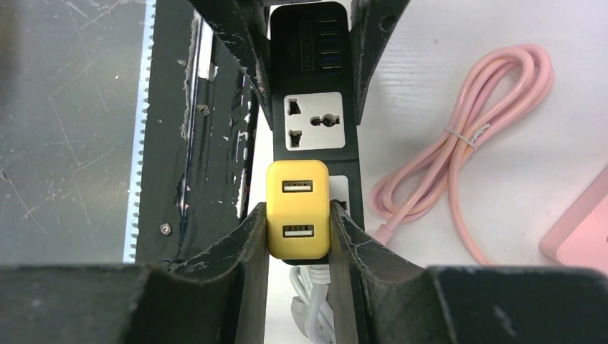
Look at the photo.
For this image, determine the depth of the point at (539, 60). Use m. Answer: 0.223 m
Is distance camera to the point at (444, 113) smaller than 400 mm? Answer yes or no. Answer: yes
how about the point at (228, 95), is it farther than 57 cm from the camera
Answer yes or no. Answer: no
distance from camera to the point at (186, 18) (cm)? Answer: 30.6 cm
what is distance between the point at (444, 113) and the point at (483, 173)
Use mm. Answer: 58 mm
